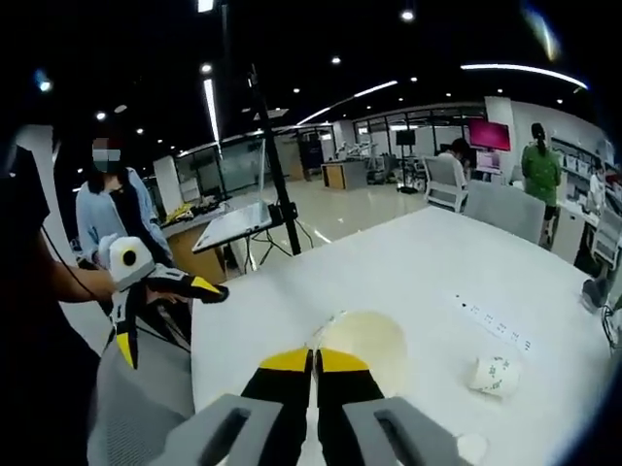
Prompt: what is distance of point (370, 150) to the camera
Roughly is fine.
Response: Maybe 5.1 m.

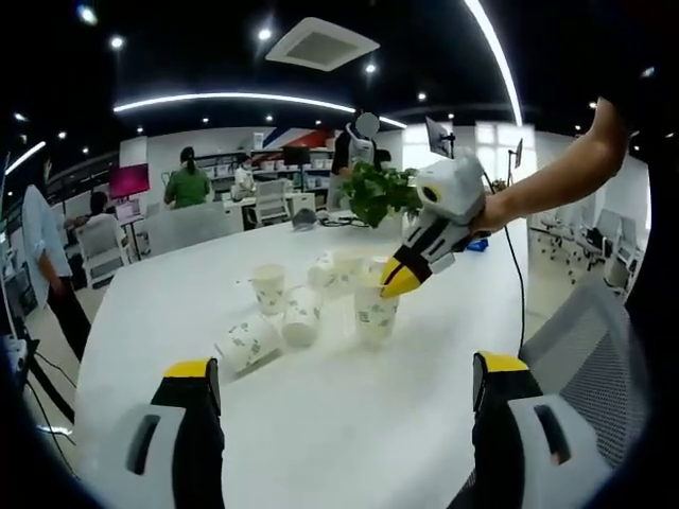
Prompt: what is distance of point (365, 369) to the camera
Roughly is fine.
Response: Maybe 0.3 m.

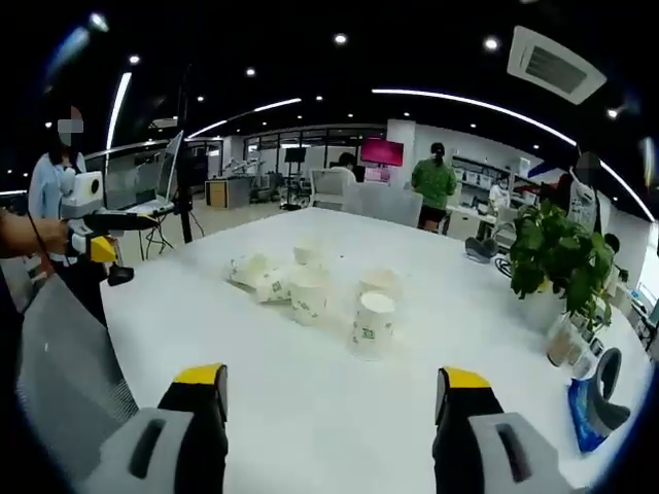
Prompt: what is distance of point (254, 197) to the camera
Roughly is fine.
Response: Maybe 5.4 m.

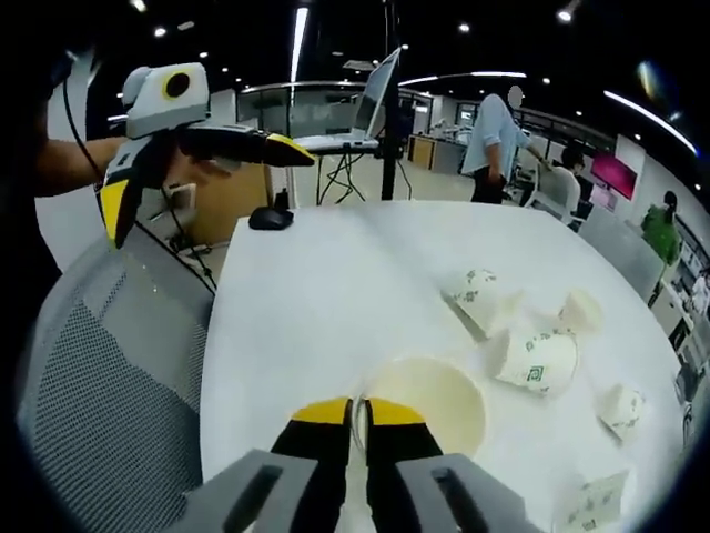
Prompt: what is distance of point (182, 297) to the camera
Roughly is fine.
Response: Maybe 0.2 m.

